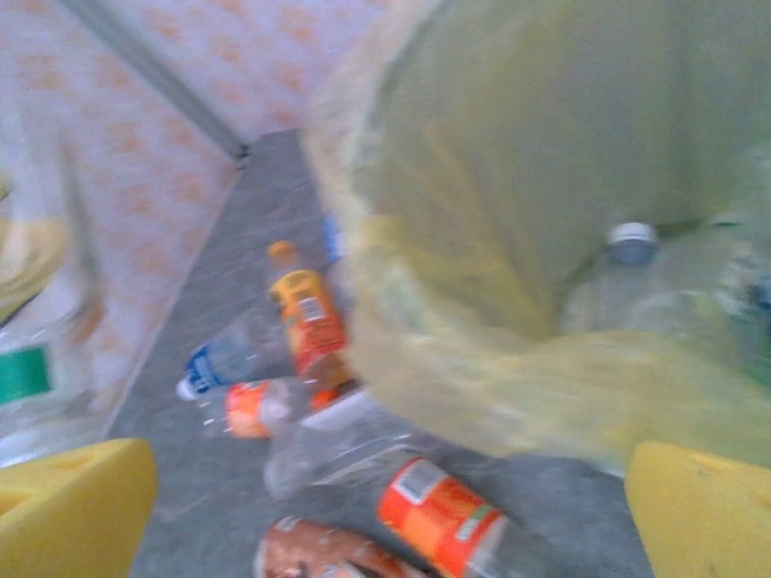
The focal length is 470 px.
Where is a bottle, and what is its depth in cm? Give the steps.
Pixel: (311, 319)
Endpoints: (283, 322), (334, 305)
Size in pixels = sqrt((334 - 283)^2 + (322 - 305)^2) = 54 px
Physical size: about 5.6 cm
Depth = focal length * physical size / size in pixels = 470 * 5.6 / 54 = 48.7 cm
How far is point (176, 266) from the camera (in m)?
0.806
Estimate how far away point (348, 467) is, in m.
0.370
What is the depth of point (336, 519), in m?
0.427
